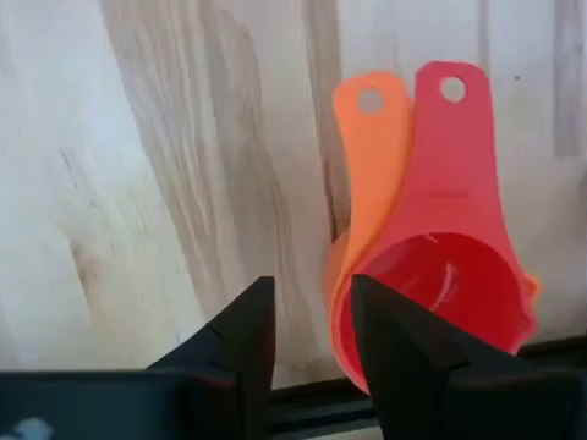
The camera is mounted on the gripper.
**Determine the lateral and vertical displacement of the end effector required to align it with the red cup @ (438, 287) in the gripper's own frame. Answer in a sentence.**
Move the gripper 0.068 meters to the right and 0.038 meters down.

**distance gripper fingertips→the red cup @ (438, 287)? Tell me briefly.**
approx 0.106 meters

